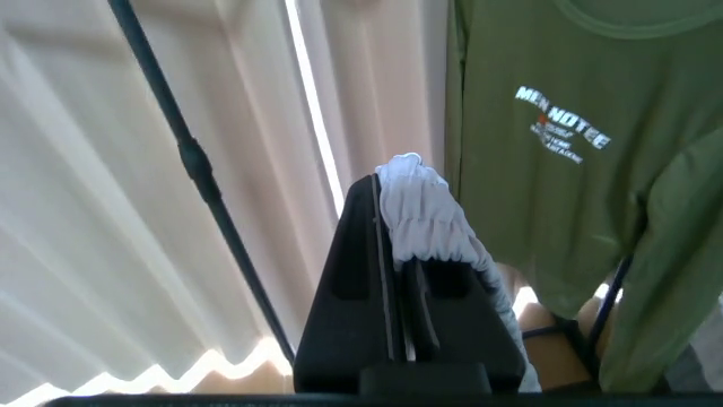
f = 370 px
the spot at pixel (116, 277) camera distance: 35.6 inches
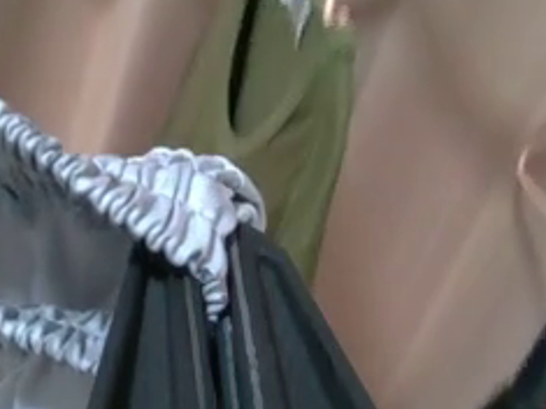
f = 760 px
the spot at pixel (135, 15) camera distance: 25.1 inches
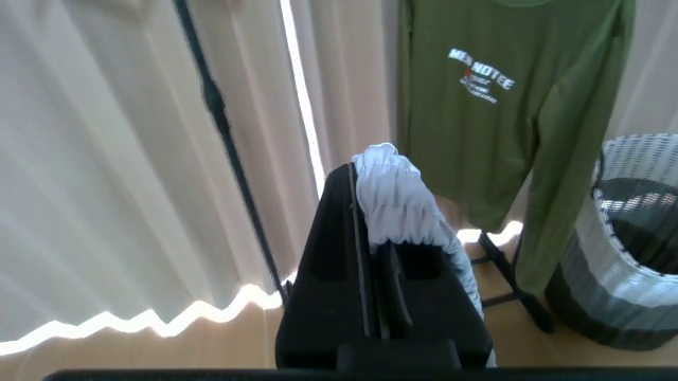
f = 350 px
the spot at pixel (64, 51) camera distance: 27.5 inches
